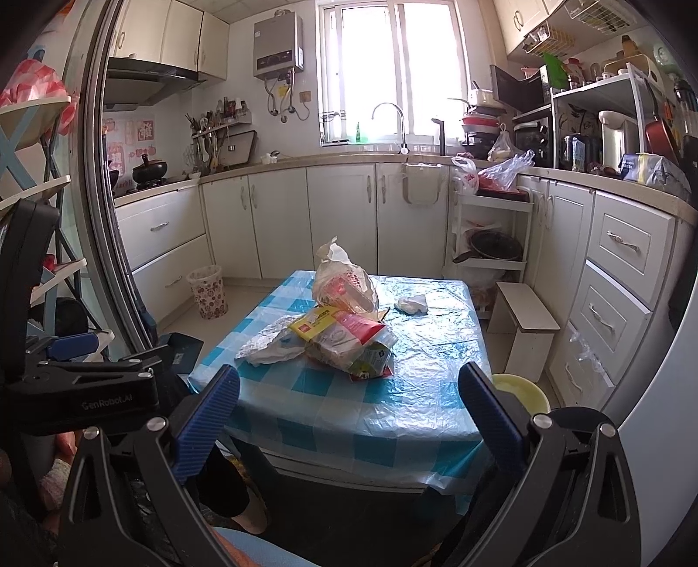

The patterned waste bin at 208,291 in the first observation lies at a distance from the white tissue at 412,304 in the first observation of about 45.4 inches.
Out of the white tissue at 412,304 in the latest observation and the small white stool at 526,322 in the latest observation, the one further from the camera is the small white stool.
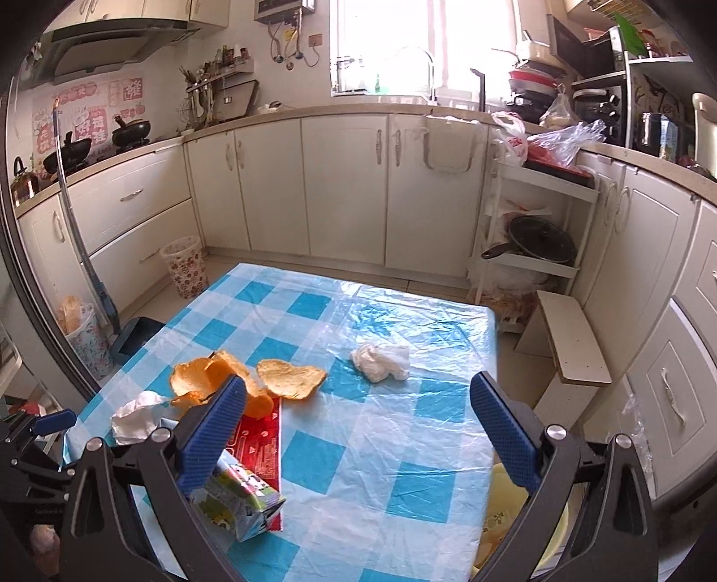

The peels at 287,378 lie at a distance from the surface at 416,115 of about 37.4 inches.
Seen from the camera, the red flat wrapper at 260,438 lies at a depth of 9.5 inches.
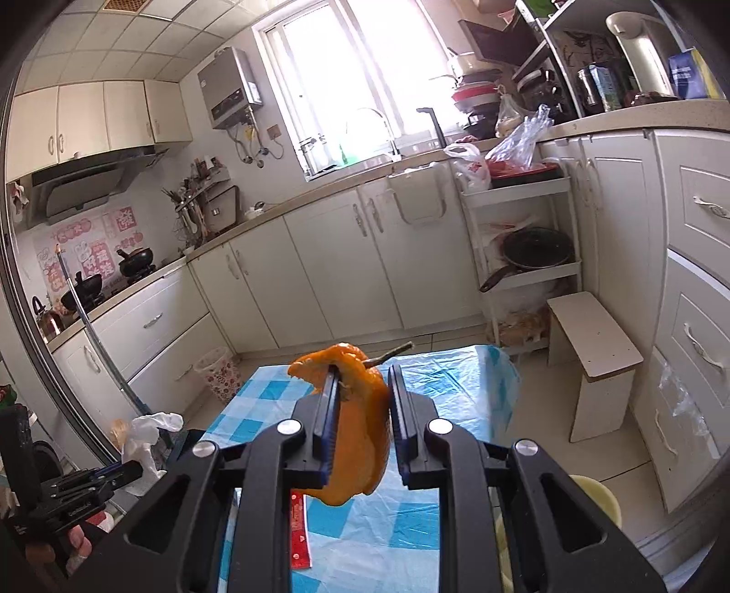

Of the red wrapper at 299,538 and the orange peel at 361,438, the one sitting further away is the red wrapper.
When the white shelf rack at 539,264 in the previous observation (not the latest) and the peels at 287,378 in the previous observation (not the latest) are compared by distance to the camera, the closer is the peels.
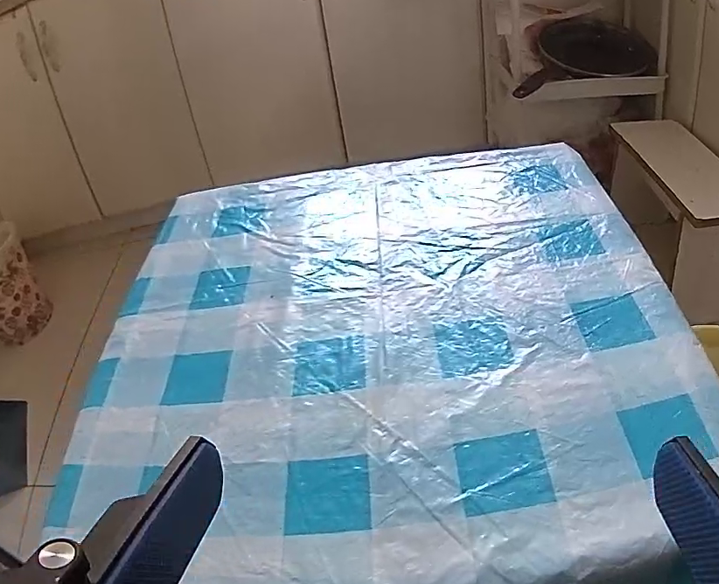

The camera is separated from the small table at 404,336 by 16.3 inches.
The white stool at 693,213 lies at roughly 28.7 inches from the camera.
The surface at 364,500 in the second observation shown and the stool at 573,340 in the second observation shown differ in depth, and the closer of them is the surface at 364,500 in the second observation shown.
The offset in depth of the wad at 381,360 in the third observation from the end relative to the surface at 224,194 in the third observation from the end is -36.1 inches.
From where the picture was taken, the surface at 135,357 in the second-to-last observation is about 39.6 inches away.
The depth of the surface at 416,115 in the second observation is 31.8 inches.
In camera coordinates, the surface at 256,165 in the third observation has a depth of 62.6 inches.
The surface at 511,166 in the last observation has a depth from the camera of 22.8 inches.
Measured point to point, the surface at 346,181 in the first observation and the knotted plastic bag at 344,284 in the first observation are 39.0 inches apart.
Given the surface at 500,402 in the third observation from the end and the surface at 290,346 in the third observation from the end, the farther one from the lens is the surface at 290,346 in the third observation from the end.
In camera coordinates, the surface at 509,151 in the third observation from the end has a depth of 25.8 inches.
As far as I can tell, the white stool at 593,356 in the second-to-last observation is 18.9 inches from the camera.
